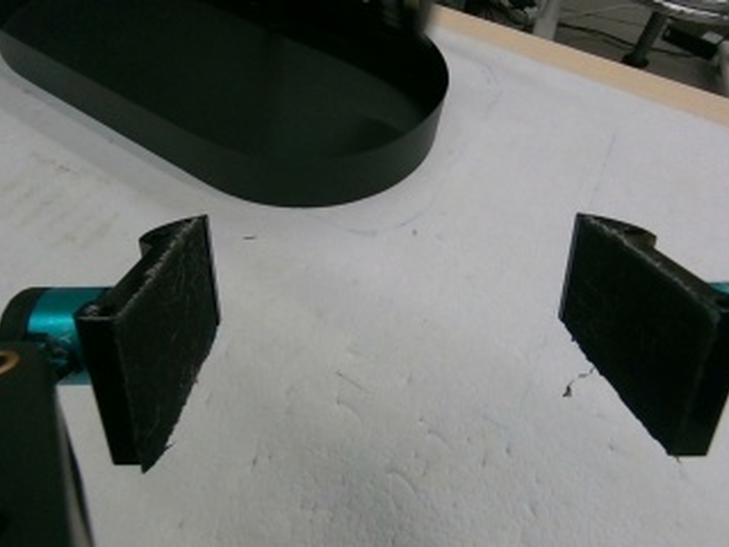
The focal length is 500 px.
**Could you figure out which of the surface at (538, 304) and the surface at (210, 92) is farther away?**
the surface at (210, 92)

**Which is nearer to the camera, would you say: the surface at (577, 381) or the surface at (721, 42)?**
the surface at (577, 381)

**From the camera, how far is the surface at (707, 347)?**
74 millimetres

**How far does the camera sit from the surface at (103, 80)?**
281 millimetres

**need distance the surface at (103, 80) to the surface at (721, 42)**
2001 millimetres

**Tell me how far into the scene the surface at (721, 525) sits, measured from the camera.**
164 millimetres

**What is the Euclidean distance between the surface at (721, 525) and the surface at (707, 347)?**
132 millimetres

